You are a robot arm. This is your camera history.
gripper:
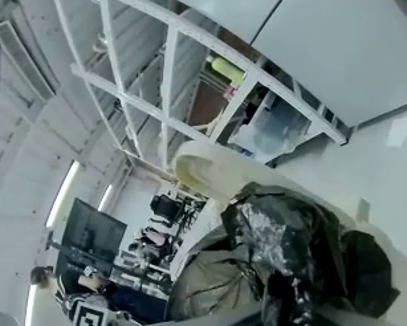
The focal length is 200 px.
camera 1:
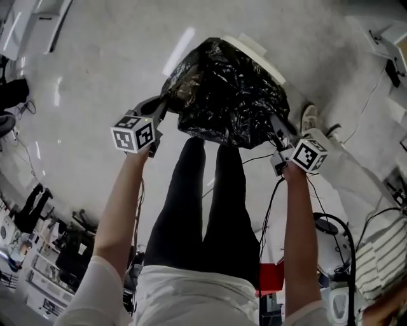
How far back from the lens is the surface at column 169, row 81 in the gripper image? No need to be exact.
Looks like 1.3 m.
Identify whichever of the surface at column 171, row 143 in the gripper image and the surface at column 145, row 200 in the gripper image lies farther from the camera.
The more distant is the surface at column 145, row 200 in the gripper image.
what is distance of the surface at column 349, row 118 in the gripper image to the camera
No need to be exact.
0.8 m or so.
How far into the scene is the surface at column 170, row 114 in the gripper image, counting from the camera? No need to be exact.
Estimated at 1.8 m.
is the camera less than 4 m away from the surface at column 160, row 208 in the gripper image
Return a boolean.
false
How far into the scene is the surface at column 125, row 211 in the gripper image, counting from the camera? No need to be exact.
About 5.9 m from the camera.
